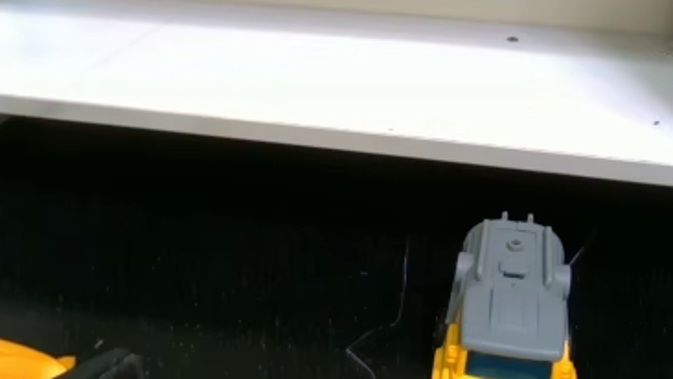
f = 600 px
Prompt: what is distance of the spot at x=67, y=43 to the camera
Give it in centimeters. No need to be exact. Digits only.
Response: 42

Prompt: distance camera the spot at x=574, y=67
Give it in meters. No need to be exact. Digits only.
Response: 0.37

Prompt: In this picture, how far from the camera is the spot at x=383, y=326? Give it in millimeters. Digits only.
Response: 311

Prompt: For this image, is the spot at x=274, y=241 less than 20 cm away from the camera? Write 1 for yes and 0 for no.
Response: 0

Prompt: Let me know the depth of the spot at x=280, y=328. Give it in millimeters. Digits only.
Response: 314

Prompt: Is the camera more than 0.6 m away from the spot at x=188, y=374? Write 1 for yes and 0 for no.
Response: 0

